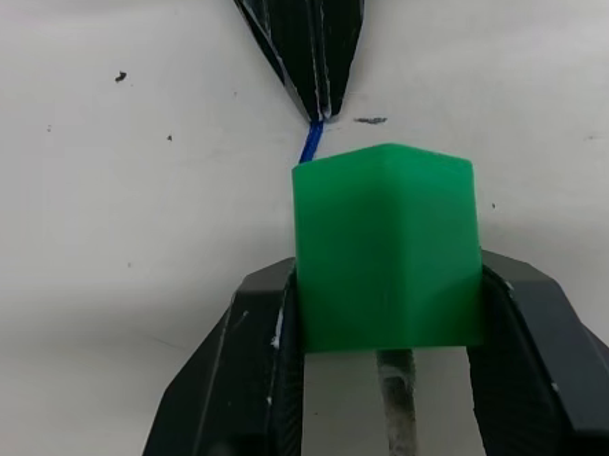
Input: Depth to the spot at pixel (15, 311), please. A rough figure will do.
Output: 10cm.
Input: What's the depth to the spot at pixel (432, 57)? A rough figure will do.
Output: 10cm.
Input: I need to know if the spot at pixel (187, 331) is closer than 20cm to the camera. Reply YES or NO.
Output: YES.
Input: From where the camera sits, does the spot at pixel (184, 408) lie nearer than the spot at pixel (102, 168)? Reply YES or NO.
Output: YES.
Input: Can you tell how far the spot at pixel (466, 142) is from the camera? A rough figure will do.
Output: 10cm.
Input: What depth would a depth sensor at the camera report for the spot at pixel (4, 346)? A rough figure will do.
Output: 10cm.
